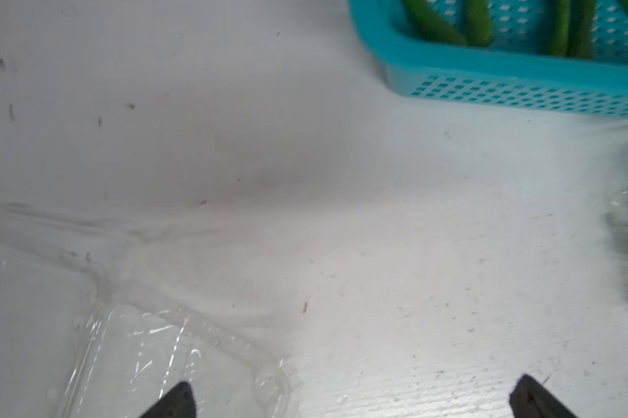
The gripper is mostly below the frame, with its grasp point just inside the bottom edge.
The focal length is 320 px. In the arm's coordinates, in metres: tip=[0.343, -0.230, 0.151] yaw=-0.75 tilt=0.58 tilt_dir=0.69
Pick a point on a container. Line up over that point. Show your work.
Container: at (41, 350)
Where the gripper would land: (332, 313)
Error right in the image ≈ -0.201 m
Error up in the image ≈ -0.020 m
Image right, in the arm's axes = (cos(yaw), sin(yaw)) = (cos(-0.75), sin(-0.75)) = (0.732, -0.682)
Image up, in the arm's axes = (-sin(yaw), cos(yaw)) = (0.682, 0.732)
Move = error right * image right + error up * image up = -0.201 * (0.732, -0.682) + (-0.020) * (0.682, 0.732) = (-0.161, 0.122) m
New position = tip + move = (0.343, -0.230) + (-0.161, 0.122) = (0.182, -0.108) m
Length of the move = sqrt((-0.161)^2 + 0.122^2) = 0.202 m
Already lined up (within 0.02 m)? 0.202 >= 0.02, so no
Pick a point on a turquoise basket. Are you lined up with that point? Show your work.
Turquoise basket: at (620, 81)
Where the gripper would land: (332, 313)
Error right in the image ≈ 0.131 m
Error up in the image ≈ 0.115 m
Image right, in the arm's axes = (cos(yaw), sin(yaw)) = (cos(-0.75), sin(-0.75)) = (0.732, -0.682)
Image up, in the arm's axes = (-sin(yaw), cos(yaw)) = (0.682, 0.732)
Move = error right * image right + error up * image up = 0.131 * (0.732, -0.682) + 0.115 * (0.682, 0.732) = (0.174, -0.005) m
New position = tip + move = (0.343, -0.230) + (0.174, -0.005) = (0.517, -0.235) m
Length of the move = sqrt(0.174^2 + (-0.005)^2) = 0.174 m
Lined up (within 0.02 m)? 0.174 >= 0.02, so no
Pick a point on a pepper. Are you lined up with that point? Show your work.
Pepper: at (432, 26)
Where the gripper would land: (332, 313)
Error right in the image ≈ 0.073 m
Error up in the image ≈ 0.196 m
Image right, in the arm's axes = (cos(yaw), sin(yaw)) = (cos(-0.75), sin(-0.75)) = (0.732, -0.682)
Image up, in the arm's axes = (-sin(yaw), cos(yaw)) = (0.682, 0.732)
Move = error right * image right + error up * image up = 0.073 * (0.732, -0.682) + 0.196 * (0.682, 0.732) = (0.187, 0.094) m
New position = tip + move = (0.343, -0.230) + (0.187, 0.094) = (0.530, -0.136) m
Length of the move = sqrt(0.187^2 + 0.094^2) = 0.209 m
Lined up (within 0.02 m)? 0.209 >= 0.02, so no
